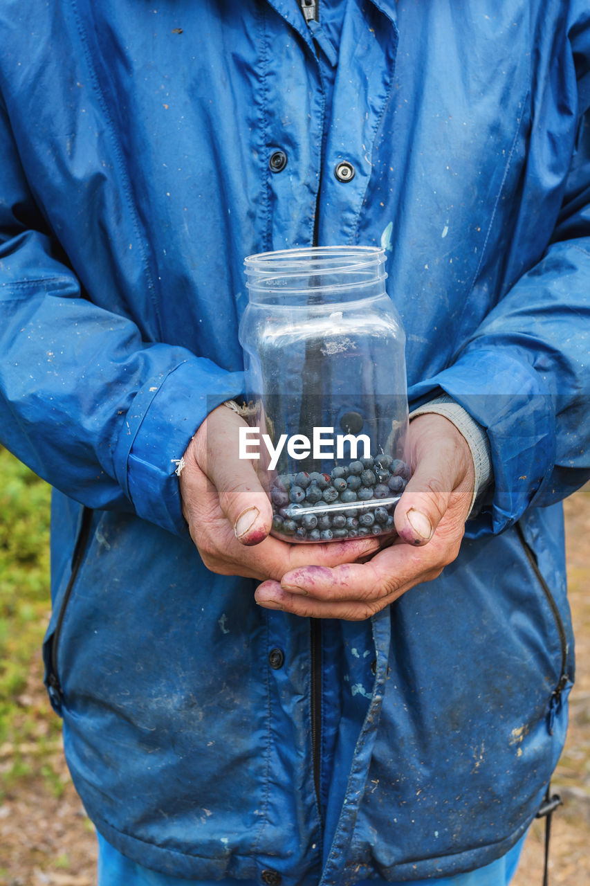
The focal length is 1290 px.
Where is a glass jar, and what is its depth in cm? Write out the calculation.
Position in the image: (324, 390)
Endpoints: (314, 249), (335, 538)
Size in pixels = √((335 − 314)² + (538 − 249)²) = 290 px
Physical size ≈ 16.5 cm
Depth = focal length × physical size ÷ size in pixels = 1290 × 16.5 ÷ 290 = 73.4 cm
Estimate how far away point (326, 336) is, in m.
0.730
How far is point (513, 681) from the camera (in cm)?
80.0
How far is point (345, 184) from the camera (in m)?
0.745
